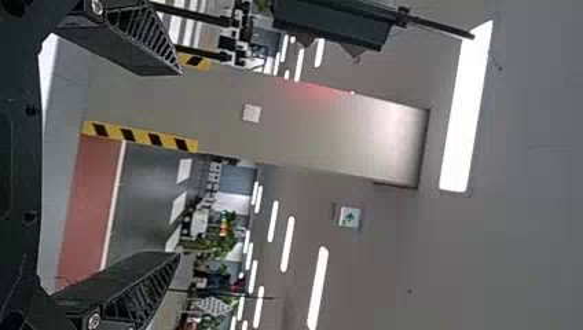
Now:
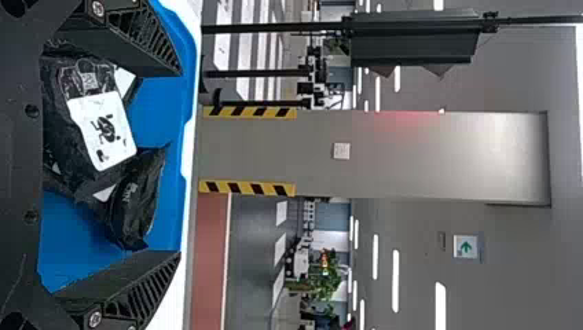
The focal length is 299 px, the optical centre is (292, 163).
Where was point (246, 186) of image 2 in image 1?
[143, 135]
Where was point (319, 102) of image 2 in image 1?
[240, 62]
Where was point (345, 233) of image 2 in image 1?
[248, 197]
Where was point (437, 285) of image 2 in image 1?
[322, 248]
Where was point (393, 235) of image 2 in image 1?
[292, 203]
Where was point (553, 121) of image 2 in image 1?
[433, 118]
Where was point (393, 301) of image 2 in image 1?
[283, 262]
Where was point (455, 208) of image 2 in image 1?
[348, 183]
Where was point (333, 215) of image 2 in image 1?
[238, 178]
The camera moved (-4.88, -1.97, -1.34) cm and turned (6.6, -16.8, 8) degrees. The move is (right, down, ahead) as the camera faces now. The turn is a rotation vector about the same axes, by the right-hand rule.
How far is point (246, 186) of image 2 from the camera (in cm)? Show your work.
Same point in image 1: (143, 135)
Lens distortion: small
Corrected for the turn = (143, 135) rotated by (-6.6, 16.8, -8) degrees = (241, 184)
Shift in x = 241 − 246 = -5 px, too small to triangulate
Estimated depth ≈ 233.8 cm
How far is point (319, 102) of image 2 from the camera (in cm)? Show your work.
Same point in image 1: (240, 62)
Lens distortion: small
Corrected for the turn = (240, 62) rotated by (-6.6, 16.8, -8) degrees = (318, 102)
Shift in x = 318 − 319 = -1 px, too small to triangulate
Estimated depth ≈ 797.6 cm
